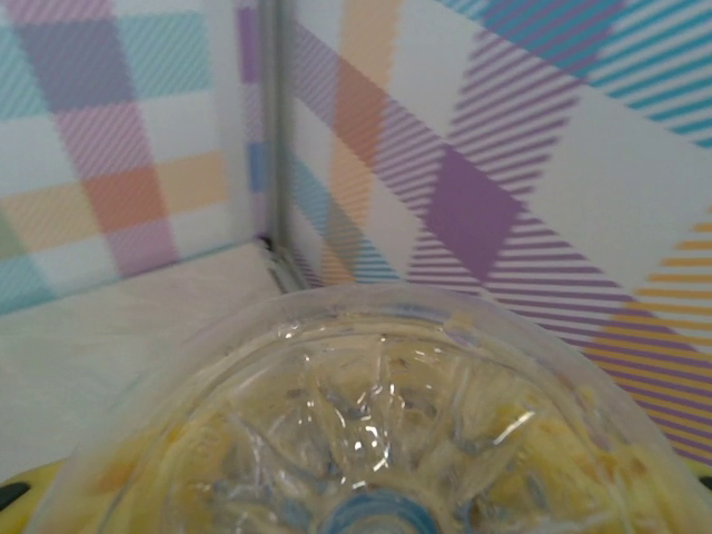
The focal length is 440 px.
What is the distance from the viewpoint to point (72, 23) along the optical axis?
0.422m

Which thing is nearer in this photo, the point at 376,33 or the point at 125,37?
the point at 376,33

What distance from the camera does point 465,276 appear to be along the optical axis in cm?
38.2

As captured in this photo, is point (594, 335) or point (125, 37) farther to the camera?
point (125, 37)

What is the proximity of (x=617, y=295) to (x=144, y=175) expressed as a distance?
545 millimetres

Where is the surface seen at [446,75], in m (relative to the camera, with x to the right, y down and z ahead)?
(0.072, -0.145, 0.325)

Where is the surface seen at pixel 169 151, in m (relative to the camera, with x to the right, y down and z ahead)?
(-0.235, -0.151, 0.563)

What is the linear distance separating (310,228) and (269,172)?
10.2 centimetres

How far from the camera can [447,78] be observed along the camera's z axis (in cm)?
32.6

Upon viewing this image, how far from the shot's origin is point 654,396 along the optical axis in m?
0.262

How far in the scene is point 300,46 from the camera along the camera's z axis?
0.505m

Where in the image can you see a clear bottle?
(356,445)

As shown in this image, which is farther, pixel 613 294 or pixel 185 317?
pixel 185 317

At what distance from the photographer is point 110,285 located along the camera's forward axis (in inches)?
24.86

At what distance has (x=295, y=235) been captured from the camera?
2.407 ft

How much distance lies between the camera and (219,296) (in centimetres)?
64.0

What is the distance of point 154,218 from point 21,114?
201mm

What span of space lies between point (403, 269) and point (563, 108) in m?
0.245
